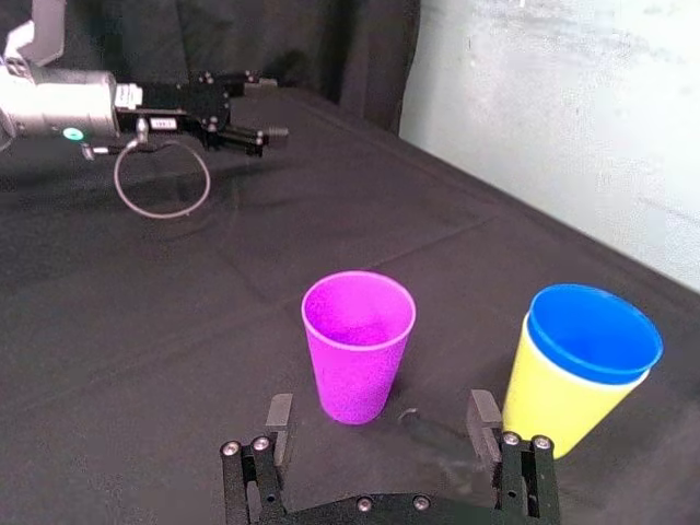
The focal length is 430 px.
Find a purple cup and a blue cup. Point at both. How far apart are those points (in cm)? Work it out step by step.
Purple cup: pixel (357, 359), depth ≈ 22.2 cm
Blue cup: pixel (592, 331), depth ≈ 25.0 cm
Difference across the image ≈ 13.8 cm
Depth difference = 25.0 - 22.2 = 2.8 cm
Straight-line distance = √(difference across the image² + depth difference²) = √(13.8² + 2.8²) = 14.1 cm
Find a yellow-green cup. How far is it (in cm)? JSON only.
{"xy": [550, 405], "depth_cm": 22.6}
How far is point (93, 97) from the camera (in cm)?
35.6
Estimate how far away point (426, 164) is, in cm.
60.4
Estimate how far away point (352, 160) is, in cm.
60.5
